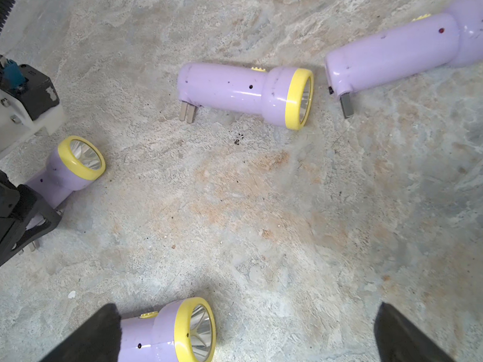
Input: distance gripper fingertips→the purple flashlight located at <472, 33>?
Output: 22.4 cm
